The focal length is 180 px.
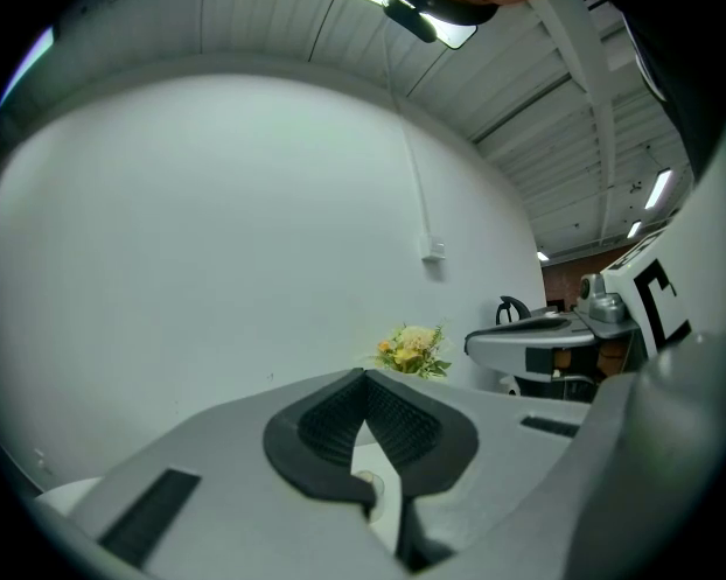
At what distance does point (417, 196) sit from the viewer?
63.1cm

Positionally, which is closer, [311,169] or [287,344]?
[287,344]

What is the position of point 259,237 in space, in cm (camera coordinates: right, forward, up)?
(-24.6, 37.6, 12.5)

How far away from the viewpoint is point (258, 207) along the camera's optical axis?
0.382 meters

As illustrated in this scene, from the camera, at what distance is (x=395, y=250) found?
0.536m

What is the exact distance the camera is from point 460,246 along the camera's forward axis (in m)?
0.691

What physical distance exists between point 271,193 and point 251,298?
278 millimetres

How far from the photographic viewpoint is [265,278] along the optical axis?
372 mm

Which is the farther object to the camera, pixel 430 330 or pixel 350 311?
pixel 350 311

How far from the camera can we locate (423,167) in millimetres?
691

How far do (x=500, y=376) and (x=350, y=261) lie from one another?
91.8 cm

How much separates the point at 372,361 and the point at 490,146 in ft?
6.113

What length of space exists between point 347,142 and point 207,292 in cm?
65.0

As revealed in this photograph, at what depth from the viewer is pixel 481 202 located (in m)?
0.893

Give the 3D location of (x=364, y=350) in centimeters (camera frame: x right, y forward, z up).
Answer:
(0.4, 44.3, -15.8)

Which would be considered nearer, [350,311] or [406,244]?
[350,311]

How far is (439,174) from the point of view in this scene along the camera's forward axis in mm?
740

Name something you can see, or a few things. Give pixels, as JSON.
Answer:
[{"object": "bottle", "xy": [376, 490]}]
